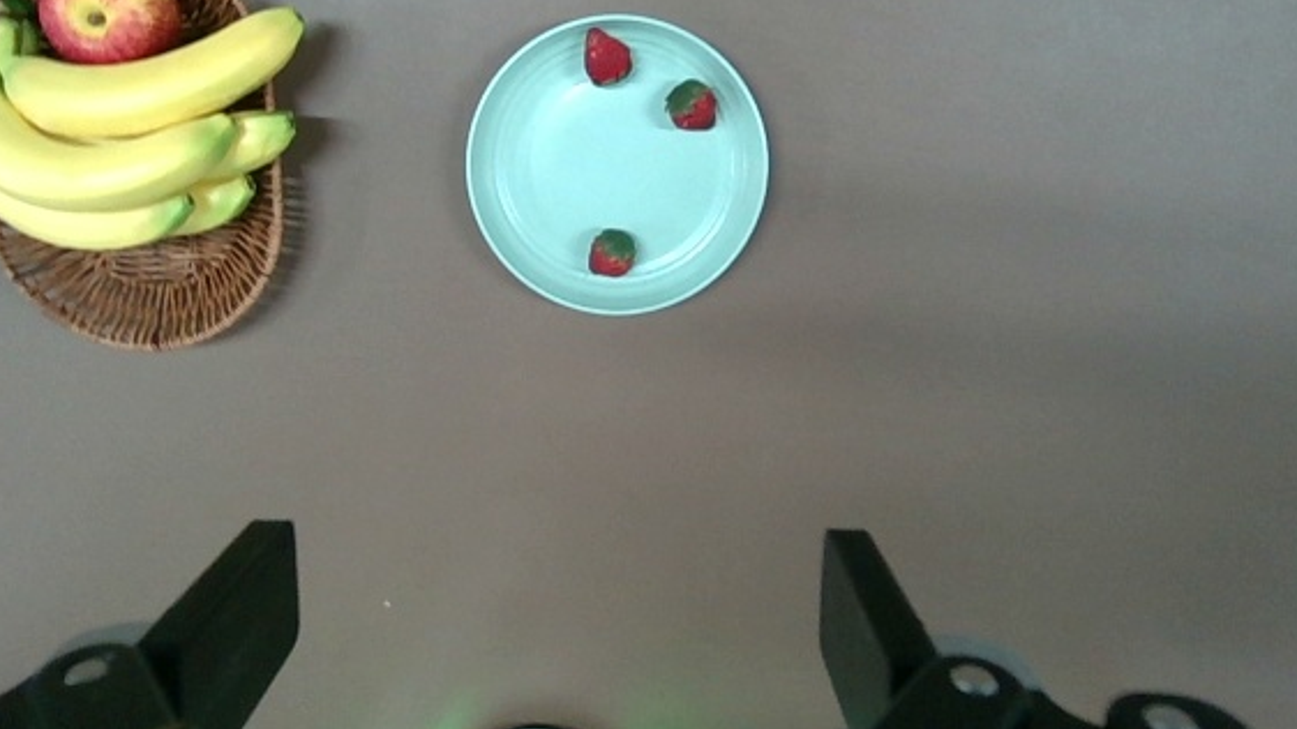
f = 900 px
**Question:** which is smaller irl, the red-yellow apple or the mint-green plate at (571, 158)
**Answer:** red-yellow apple

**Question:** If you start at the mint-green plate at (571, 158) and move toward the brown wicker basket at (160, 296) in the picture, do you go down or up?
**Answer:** down

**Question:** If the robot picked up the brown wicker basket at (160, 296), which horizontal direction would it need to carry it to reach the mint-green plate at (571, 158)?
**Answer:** right

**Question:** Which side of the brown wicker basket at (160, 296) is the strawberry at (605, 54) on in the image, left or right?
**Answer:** right

